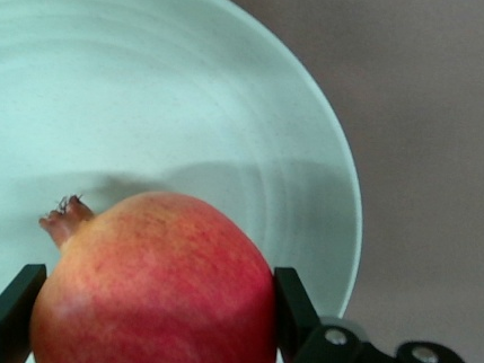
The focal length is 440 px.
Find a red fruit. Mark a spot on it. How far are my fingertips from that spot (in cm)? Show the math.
Where the fingertips would meet: pixel (163, 280), depth: about 16.4 cm
Red fruit: pixel (156, 300), depth: about 11.5 cm
Forward = object depth - fingertip depth = 11.5 - 16.4 = -4.9 cm
Right of the fingertips: about 0.1 cm
Down from the fingertips: about -1.2 cm
Distance = sqrt(forward^2 + right^2 + down^2) = sqrt((-4.9)^2 + 0.1^2 + (-1.2)^2) = 5.0 cm
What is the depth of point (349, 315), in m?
0.206
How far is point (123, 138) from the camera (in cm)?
17.1
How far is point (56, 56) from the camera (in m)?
0.159
